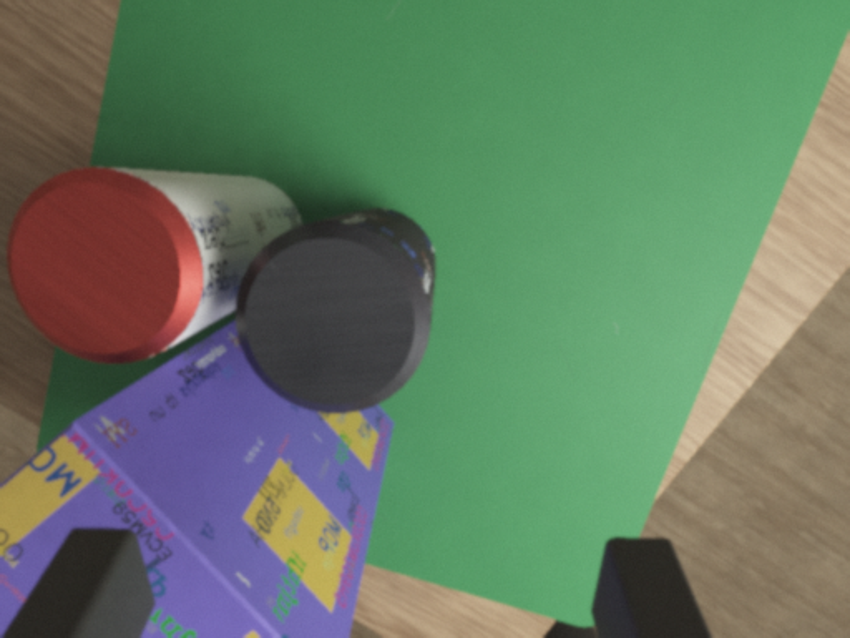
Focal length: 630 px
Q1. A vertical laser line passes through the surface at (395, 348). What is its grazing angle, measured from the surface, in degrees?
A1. 90 deg.

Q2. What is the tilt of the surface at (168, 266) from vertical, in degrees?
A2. 90 deg.

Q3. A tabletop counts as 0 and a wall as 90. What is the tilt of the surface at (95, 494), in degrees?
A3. 0 deg.

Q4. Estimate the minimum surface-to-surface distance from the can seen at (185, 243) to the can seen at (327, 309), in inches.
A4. 0.4 in.

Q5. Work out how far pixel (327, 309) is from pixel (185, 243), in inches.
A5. 1.6 in.

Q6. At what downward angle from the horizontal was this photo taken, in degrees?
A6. 78 deg.

